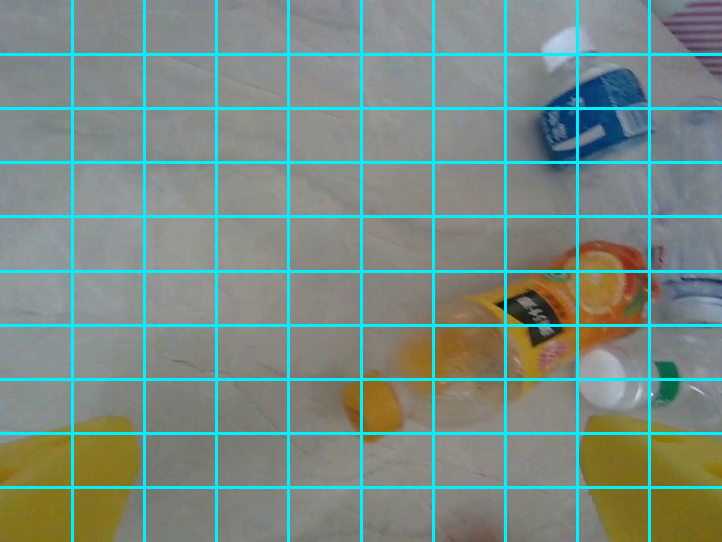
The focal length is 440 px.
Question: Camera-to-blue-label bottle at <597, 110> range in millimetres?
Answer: 284 millimetres.

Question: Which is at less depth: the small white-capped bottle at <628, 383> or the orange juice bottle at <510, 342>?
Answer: The orange juice bottle.

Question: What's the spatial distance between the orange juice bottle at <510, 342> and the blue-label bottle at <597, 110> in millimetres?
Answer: 173 millimetres.

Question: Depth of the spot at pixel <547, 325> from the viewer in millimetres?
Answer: 231 millimetres.

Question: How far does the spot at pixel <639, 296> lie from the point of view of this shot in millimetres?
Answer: 258 millimetres.

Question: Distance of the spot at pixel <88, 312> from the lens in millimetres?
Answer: 208 millimetres.

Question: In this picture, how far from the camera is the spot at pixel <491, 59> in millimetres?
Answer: 329 millimetres.

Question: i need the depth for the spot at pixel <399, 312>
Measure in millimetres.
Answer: 268 millimetres.

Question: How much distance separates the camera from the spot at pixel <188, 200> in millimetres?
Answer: 233 millimetres.

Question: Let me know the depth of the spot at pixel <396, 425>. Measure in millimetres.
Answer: 207 millimetres.

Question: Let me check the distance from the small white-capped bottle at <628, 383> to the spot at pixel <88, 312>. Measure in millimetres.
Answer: 302 millimetres.

